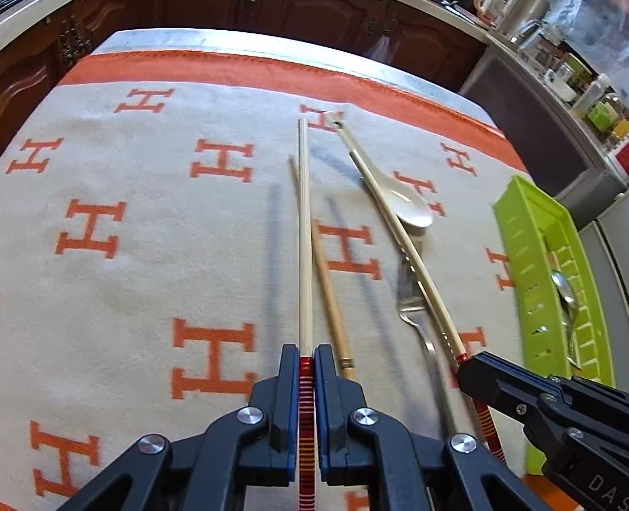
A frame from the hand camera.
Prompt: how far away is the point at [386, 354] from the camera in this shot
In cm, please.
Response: around 18.5 centimetres

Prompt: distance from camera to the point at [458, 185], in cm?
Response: around 30.9 centimetres

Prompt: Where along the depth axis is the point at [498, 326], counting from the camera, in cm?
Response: around 22.8 centimetres

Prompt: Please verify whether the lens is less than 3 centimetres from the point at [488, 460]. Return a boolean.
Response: false

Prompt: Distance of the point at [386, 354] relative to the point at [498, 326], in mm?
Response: around 118 millimetres

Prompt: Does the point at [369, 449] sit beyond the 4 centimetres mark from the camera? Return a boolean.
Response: true

